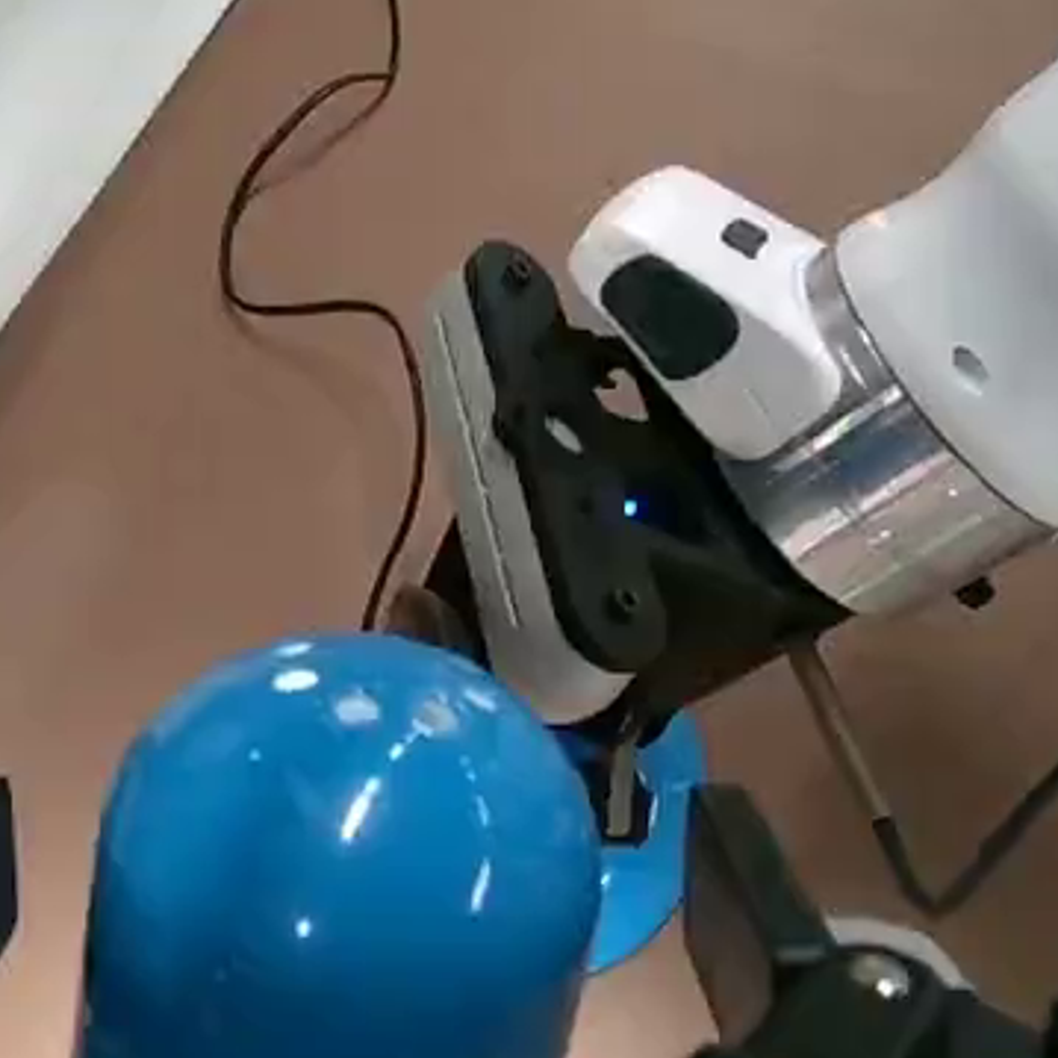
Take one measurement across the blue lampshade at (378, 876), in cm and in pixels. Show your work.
Physical size: about 5.9 cm
Opposite edges: (95, 876), (599, 876)
Apparent size = 599 - 95 = 504 px
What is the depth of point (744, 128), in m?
0.586
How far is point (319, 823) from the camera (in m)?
0.122
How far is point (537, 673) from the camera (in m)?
0.239
